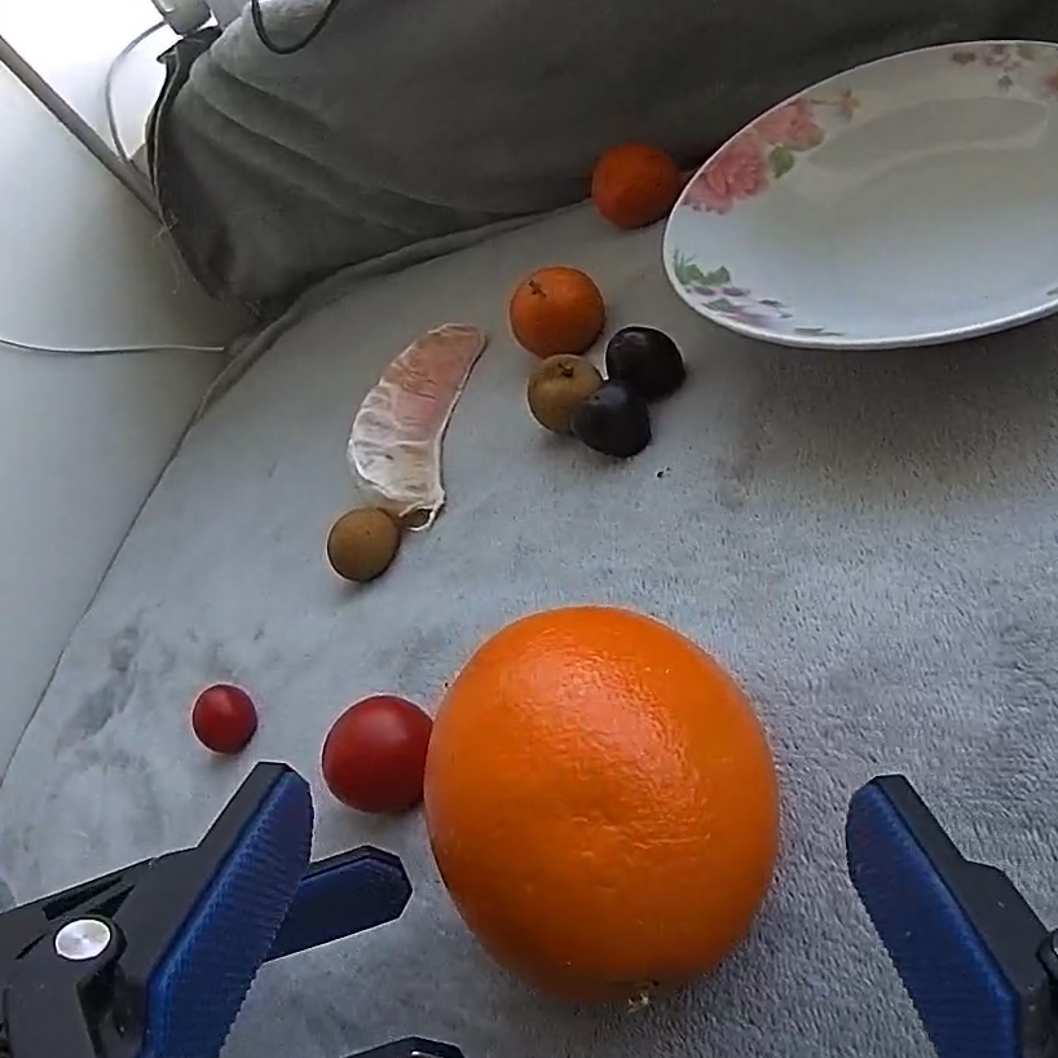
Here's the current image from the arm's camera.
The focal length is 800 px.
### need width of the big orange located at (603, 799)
Maybe 6.0 cm.

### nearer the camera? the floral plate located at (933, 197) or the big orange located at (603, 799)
I'd say the big orange.

